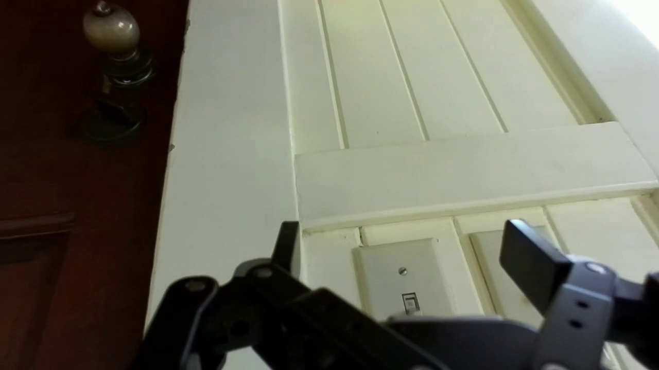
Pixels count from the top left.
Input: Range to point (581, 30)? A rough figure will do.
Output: Roughly 44 centimetres from the viewpoint.
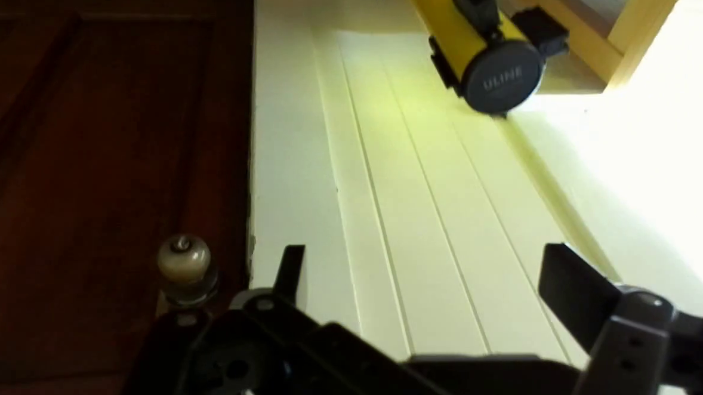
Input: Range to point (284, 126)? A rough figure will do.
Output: Roughly 66 centimetres from the viewpoint.
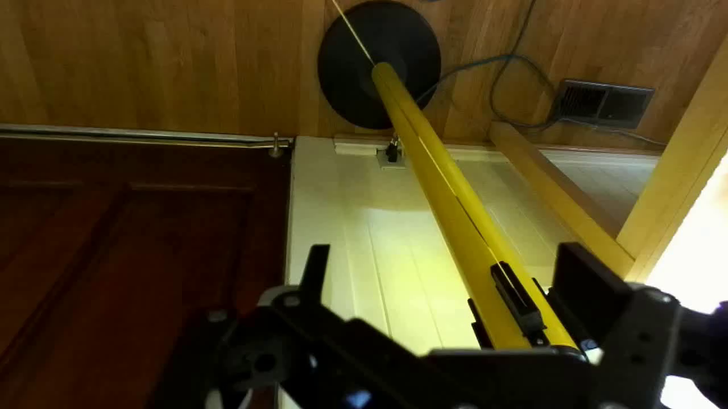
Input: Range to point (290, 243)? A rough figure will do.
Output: Roughly 81 centimetres from the viewpoint.
